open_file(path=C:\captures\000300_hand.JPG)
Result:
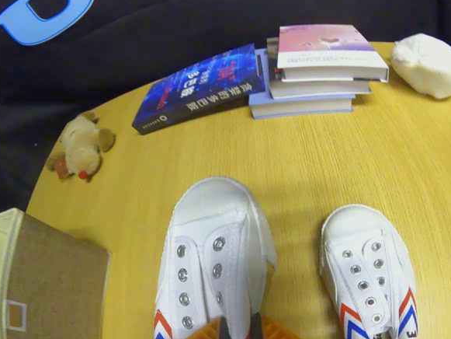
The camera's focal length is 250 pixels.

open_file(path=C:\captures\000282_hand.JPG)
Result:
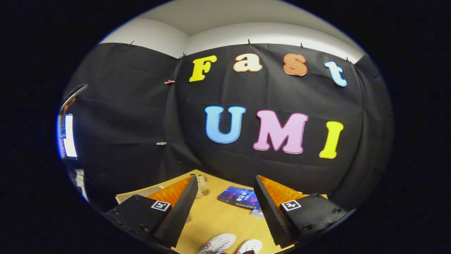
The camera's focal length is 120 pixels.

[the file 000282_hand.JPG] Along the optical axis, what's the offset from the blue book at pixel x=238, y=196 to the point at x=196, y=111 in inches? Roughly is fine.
By about 18 in.
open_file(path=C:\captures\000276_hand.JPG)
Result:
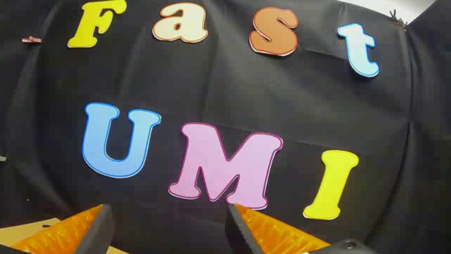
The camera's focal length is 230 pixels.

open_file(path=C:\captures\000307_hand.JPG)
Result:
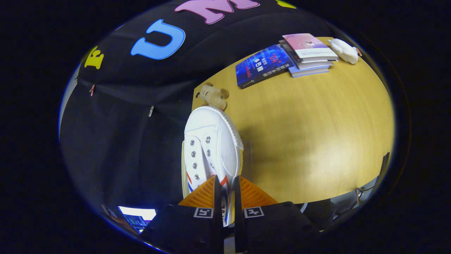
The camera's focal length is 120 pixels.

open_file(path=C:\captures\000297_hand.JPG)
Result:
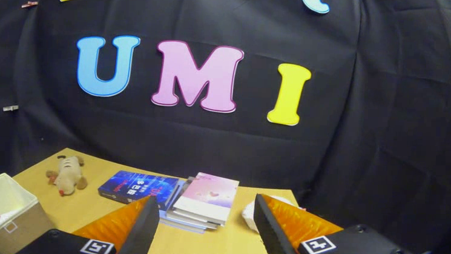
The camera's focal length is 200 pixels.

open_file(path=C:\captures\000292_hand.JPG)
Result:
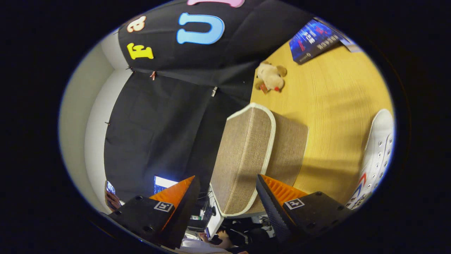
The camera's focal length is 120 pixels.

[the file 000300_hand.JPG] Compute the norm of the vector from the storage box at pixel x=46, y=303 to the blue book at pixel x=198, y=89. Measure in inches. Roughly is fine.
The distance is about 17 in.
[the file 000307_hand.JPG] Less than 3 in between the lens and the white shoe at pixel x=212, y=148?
no
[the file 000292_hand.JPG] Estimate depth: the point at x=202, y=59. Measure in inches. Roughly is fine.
29 in from the camera.
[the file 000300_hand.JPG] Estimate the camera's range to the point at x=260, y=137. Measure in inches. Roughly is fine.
It's roughly 15 in from the lens.
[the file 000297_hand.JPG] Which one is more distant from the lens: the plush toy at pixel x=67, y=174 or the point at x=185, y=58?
I think the point at x=185, y=58.
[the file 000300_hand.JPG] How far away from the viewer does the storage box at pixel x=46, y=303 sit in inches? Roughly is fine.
Close to 8 in.
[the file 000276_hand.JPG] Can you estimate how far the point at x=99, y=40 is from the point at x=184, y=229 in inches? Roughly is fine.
It comes to 41 in.
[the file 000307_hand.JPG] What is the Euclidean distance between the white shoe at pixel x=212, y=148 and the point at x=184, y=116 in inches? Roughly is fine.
The distance is about 40 in.
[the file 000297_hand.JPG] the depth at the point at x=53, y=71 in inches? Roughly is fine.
Looks like 29 in.
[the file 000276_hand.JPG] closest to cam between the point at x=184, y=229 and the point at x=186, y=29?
The point at x=184, y=229 is closer.
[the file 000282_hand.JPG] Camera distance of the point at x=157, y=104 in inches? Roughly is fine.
That's 40 in.
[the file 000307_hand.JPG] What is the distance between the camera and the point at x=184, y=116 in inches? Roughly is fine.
It's 42 in away.
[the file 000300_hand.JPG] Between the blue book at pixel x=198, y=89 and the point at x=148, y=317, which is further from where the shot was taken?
The blue book at pixel x=198, y=89 is the more distant one.
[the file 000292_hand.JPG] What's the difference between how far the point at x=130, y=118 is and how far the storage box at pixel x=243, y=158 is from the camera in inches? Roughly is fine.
Looks like 27 in.
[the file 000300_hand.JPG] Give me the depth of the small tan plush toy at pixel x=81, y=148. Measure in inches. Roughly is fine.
The small tan plush toy at pixel x=81, y=148 sits about 19 in away.
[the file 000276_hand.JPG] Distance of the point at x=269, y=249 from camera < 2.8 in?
no
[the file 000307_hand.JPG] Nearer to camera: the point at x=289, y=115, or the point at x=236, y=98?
The point at x=289, y=115, it seems.
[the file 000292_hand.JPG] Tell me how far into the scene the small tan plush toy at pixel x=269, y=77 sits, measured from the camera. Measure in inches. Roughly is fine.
The depth is 16 in.
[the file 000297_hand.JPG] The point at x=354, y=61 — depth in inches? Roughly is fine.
32 in or so.
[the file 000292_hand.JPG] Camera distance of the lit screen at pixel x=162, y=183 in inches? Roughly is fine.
Estimated at 32 in.
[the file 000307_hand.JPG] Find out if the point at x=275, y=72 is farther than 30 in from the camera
no
